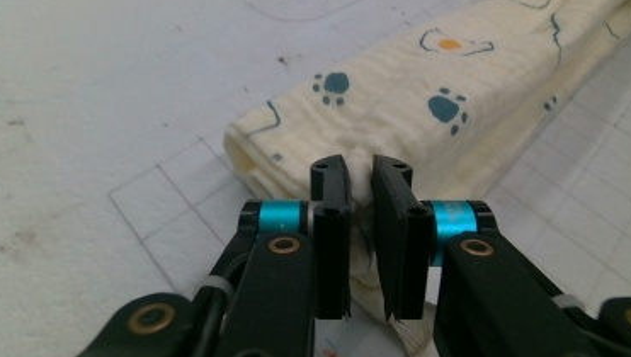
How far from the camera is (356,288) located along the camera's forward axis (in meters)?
0.102

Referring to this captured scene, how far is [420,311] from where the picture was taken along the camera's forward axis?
80mm

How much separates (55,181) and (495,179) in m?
0.169

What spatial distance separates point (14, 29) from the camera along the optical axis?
178 millimetres

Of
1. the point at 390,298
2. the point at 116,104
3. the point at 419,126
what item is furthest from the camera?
the point at 116,104

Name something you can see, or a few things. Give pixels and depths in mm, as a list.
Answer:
- fabric (436, 94): 123 mm

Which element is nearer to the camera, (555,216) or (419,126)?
(419,126)

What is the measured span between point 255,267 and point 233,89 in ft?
0.402

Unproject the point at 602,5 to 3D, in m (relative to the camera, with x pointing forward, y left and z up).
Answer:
(0.185, -0.149, 0.090)

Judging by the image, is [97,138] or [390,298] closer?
[390,298]

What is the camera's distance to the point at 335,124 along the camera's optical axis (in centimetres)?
11.4

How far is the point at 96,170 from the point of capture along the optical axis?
139 mm

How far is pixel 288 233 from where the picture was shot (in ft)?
0.230

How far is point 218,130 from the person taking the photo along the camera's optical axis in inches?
6.09

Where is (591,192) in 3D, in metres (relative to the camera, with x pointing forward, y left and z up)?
(0.154, -0.118, -0.006)

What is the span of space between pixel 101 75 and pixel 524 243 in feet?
0.628

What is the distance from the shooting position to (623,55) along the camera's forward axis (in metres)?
0.214

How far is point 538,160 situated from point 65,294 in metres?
0.187
